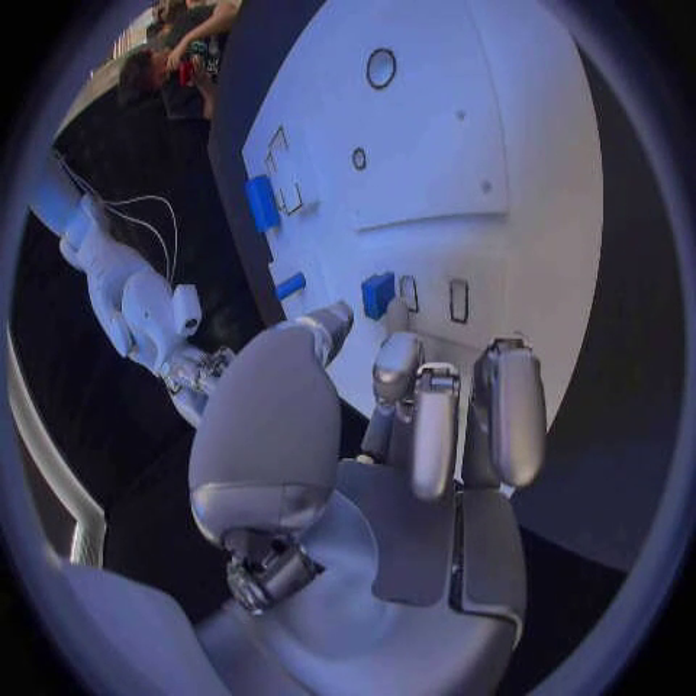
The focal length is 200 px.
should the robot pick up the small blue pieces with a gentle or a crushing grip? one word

Gentle

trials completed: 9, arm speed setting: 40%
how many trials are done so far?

9 trials

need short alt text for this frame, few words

Robot hand over white surface with blue pieces

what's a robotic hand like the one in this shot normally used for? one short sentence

It's used for grasping and manipulating objects.

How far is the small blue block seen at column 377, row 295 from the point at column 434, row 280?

About 1.5 inches, straight-line.

